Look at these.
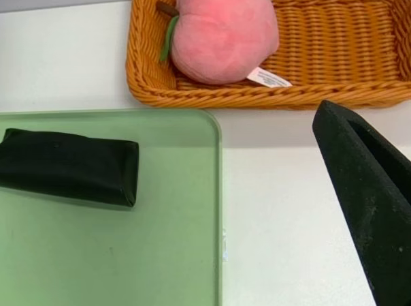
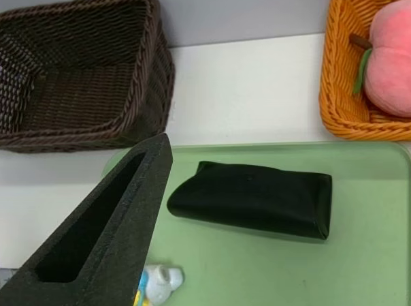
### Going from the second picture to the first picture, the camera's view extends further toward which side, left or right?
right

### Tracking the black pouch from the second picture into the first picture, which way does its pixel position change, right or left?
left

